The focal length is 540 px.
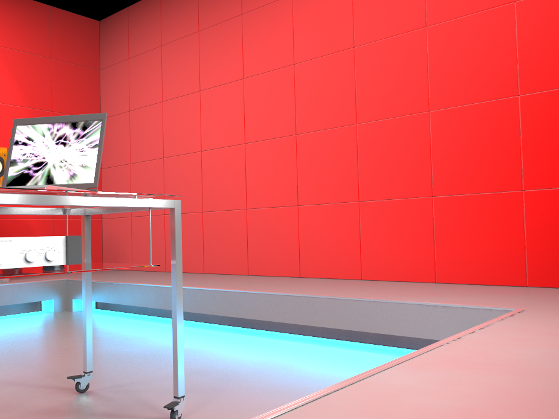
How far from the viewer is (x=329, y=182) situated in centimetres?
357

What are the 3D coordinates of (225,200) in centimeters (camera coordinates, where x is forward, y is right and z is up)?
(422, -42, 7)

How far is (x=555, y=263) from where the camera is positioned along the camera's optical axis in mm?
2657

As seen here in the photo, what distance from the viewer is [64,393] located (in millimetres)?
1963

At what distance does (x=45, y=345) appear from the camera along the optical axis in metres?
2.89

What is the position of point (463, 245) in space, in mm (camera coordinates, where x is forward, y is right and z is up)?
(2967, 1025, -201)

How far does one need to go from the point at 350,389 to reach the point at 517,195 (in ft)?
6.86

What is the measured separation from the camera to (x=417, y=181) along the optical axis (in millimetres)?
3154

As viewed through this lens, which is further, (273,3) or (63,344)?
(273,3)

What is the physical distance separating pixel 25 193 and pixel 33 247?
149mm

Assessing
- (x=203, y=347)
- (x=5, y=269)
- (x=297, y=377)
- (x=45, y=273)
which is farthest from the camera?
(x=203, y=347)

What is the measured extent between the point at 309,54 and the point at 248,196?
1.13 metres

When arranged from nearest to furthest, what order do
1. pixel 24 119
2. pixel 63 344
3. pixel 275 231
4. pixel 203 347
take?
1. pixel 24 119
2. pixel 203 347
3. pixel 63 344
4. pixel 275 231

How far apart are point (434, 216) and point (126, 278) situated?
7.82 ft

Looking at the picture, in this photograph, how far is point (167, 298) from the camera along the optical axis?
3.40 m

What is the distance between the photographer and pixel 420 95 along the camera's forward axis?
315cm

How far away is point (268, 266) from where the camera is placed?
12.8 feet

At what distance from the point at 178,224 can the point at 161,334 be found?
5.36 ft

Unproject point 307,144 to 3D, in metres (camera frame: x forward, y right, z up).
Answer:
(3.69, 0.20, 0.45)

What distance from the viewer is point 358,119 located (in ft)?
11.3

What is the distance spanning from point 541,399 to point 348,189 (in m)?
2.55

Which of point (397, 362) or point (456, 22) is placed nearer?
point (397, 362)

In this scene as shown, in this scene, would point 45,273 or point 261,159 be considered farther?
point 261,159
